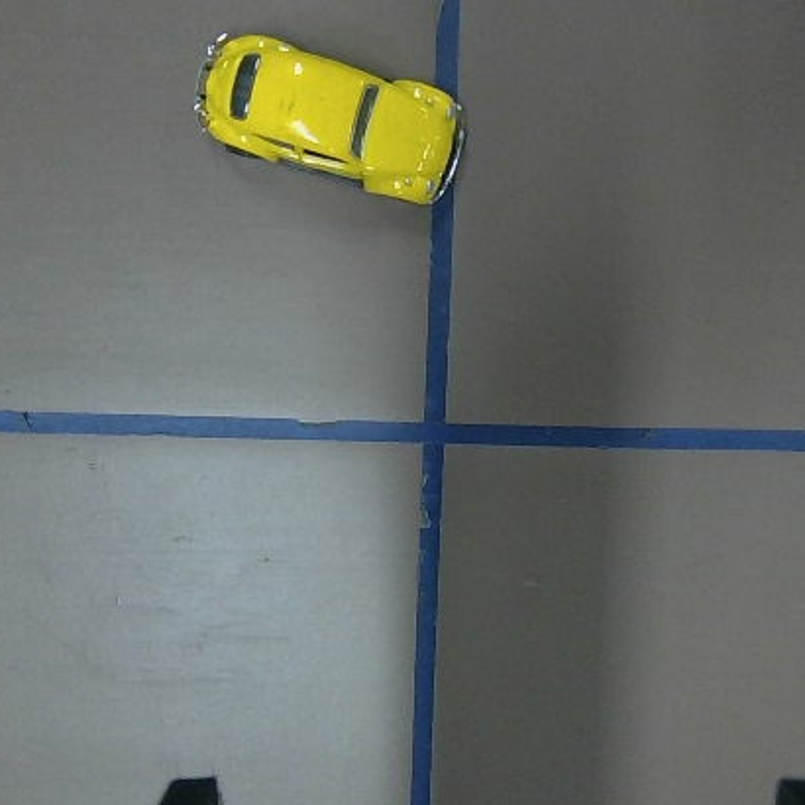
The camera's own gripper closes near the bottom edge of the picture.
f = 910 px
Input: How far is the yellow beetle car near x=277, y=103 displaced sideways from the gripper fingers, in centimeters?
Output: left by 7.2 cm
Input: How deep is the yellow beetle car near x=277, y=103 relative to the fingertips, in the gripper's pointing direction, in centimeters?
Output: 23.9 cm
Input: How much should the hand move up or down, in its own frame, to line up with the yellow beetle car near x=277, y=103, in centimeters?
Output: up by 18.8 cm
